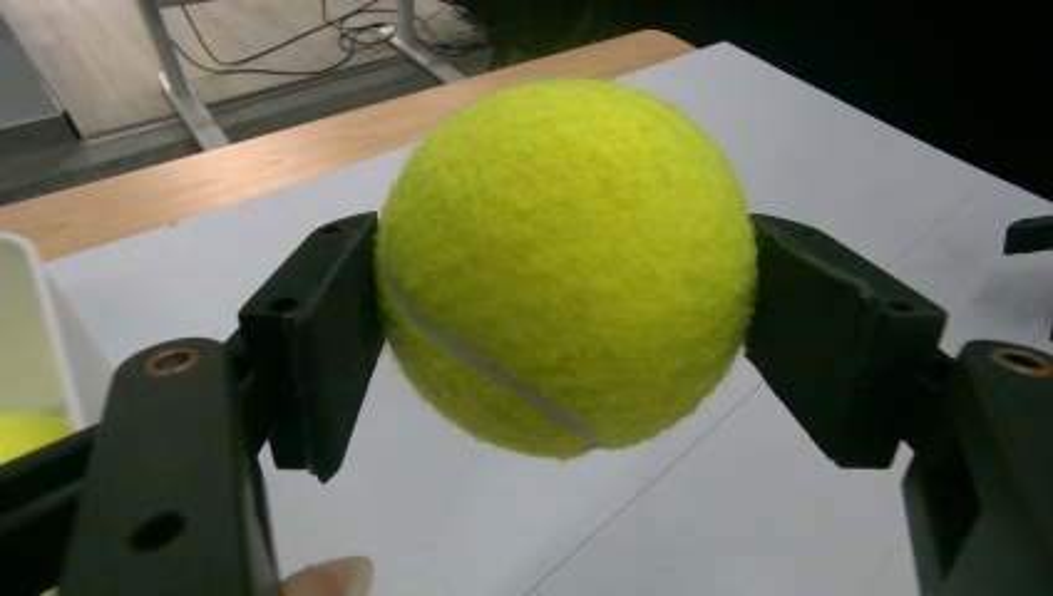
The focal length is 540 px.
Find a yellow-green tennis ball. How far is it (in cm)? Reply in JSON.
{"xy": [567, 252], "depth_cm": 6.5}
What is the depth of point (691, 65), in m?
0.579
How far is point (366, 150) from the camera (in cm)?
45.0
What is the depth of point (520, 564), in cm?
22.5
